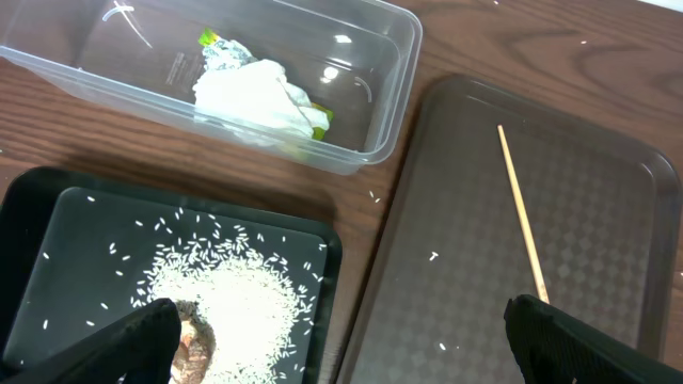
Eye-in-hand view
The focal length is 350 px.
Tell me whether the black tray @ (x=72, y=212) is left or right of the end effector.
left
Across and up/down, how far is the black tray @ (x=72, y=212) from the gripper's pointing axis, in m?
left by 0.246 meters / down by 0.081 meters
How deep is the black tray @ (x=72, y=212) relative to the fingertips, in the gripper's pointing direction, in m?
0.199 meters
